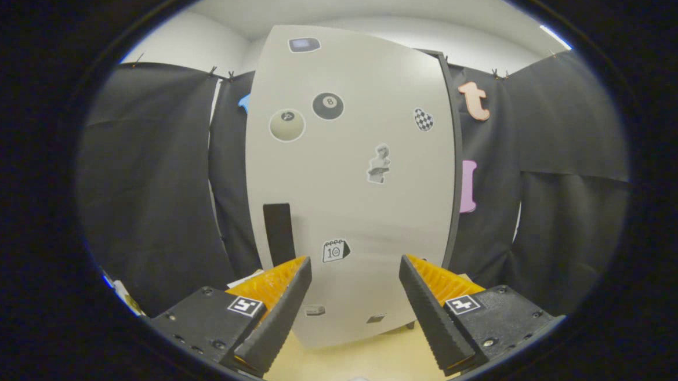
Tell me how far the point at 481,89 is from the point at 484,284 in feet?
4.838

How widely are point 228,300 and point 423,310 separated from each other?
11.3 centimetres

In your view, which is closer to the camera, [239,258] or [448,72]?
[448,72]

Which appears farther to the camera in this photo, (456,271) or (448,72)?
(456,271)

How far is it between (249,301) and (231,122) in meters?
1.076

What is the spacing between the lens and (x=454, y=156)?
32.4 cm

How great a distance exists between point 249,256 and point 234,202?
36.2 centimetres

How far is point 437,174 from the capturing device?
0.319 m

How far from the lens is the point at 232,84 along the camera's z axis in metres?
0.818

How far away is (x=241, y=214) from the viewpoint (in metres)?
0.889

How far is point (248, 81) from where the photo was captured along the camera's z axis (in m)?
0.807

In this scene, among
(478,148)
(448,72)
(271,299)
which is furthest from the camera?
(478,148)

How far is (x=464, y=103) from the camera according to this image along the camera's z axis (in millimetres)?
747

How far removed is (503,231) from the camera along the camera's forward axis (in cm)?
78.7

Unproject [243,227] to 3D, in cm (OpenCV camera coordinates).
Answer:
(-51.3, 22.6, 89.4)

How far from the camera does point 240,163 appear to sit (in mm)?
865

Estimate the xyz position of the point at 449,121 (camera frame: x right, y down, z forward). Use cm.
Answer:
(22.5, -16.2, 31.0)

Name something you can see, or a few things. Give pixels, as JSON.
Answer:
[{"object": "eight ball", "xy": [327, 106]}, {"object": "black cloth wall", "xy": [148, 195]}, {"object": "shoe cabinet", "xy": [351, 195]}, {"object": "pale ball", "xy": [287, 124]}, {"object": "calendar page", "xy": [335, 251]}, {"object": "small bust", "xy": [379, 163]}]
